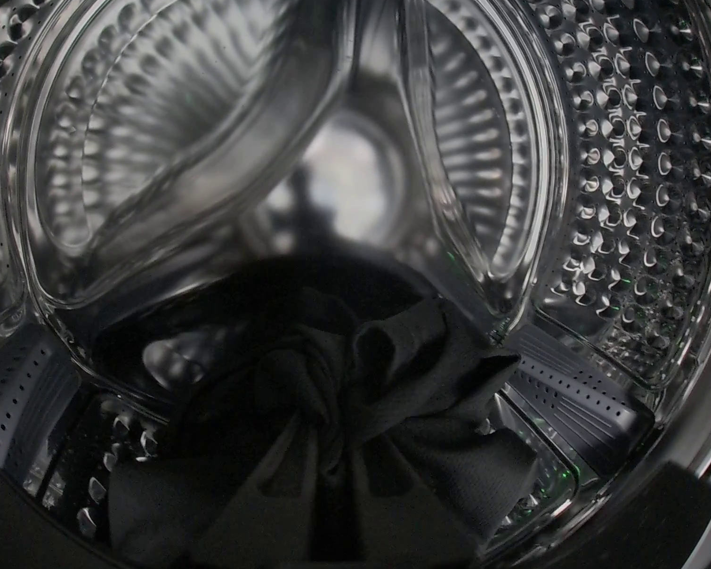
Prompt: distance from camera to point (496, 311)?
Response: Around 25 cm

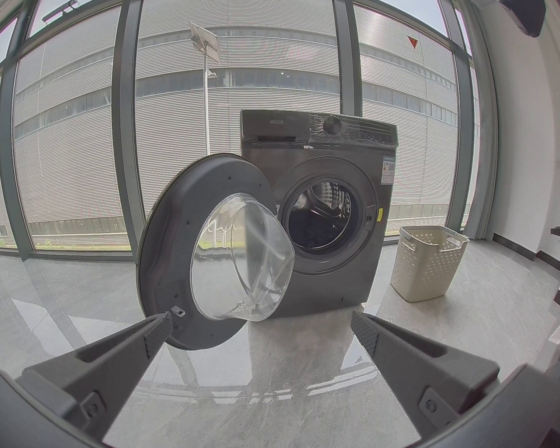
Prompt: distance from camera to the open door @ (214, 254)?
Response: Around 33 cm

